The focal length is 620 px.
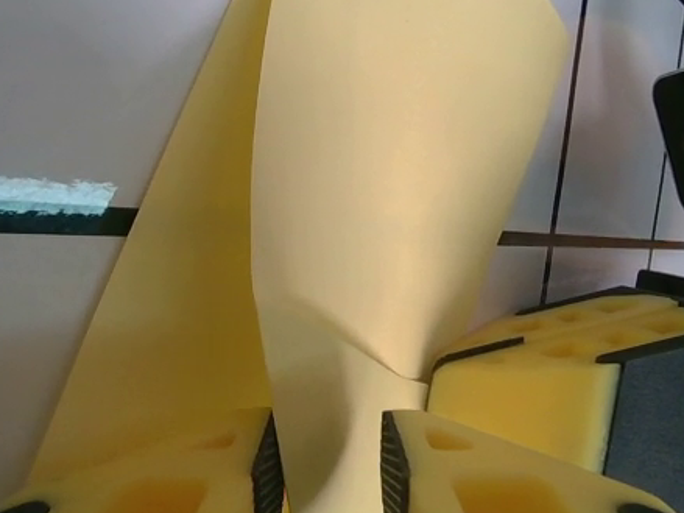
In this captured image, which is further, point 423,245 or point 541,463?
point 423,245

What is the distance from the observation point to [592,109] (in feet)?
0.636

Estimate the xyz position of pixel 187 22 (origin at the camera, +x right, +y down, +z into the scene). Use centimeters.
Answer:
(-2.2, -3.3, 8.5)

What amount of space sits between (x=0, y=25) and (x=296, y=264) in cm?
5.7

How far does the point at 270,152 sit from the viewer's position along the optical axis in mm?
100

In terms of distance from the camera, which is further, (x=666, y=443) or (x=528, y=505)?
(x=666, y=443)

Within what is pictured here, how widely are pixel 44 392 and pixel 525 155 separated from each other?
0.130 meters

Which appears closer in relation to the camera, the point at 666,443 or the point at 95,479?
the point at 95,479

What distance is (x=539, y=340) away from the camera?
14.4 centimetres

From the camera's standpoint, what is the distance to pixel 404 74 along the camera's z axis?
4.81 inches

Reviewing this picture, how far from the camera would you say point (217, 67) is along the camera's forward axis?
90 mm

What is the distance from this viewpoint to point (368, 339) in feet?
0.411

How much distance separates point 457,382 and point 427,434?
5.5cm

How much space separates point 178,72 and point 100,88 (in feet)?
0.040

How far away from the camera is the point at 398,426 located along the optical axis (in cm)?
8.5

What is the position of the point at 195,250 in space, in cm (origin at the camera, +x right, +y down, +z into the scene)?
(-2.2, -0.1, 9.3)

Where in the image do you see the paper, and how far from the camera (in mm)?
(390,116), 121 mm

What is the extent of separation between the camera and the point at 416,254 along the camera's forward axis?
135 millimetres
